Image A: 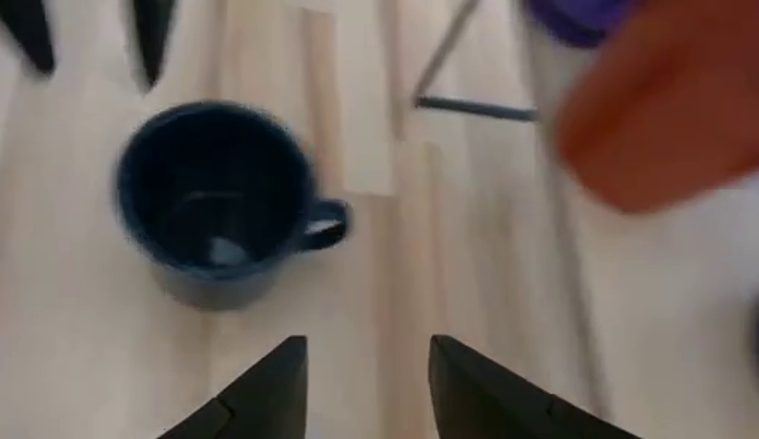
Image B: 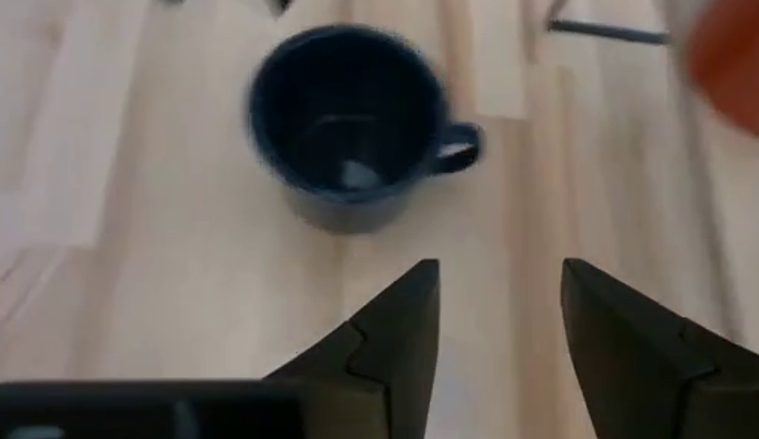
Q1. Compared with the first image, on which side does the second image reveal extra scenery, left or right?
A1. left

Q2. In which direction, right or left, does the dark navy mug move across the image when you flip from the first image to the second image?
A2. right

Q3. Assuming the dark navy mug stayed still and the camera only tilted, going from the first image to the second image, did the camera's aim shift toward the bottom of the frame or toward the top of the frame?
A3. toward the bottom of the frame

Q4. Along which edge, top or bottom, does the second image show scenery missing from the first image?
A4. bottom

